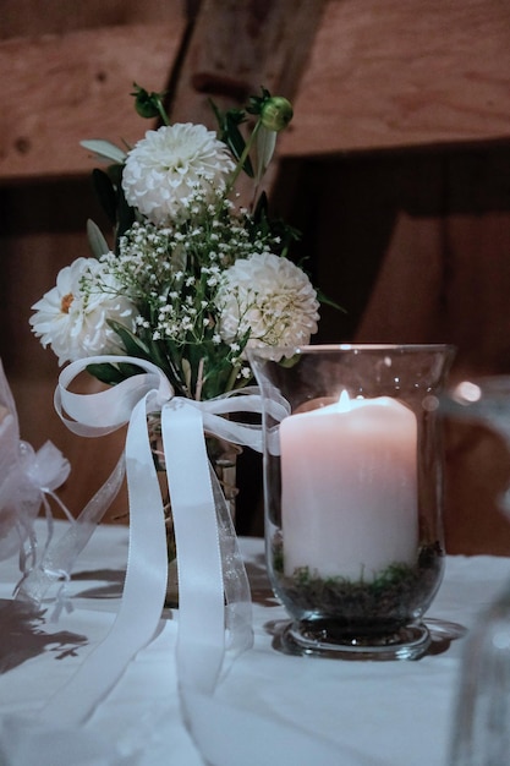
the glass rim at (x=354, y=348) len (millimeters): 118
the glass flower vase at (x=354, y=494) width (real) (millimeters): 98
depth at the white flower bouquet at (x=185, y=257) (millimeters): 894
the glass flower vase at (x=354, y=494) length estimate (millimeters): 177
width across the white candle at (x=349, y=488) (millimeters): 74
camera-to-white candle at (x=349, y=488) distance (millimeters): 762
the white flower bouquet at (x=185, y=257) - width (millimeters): 157
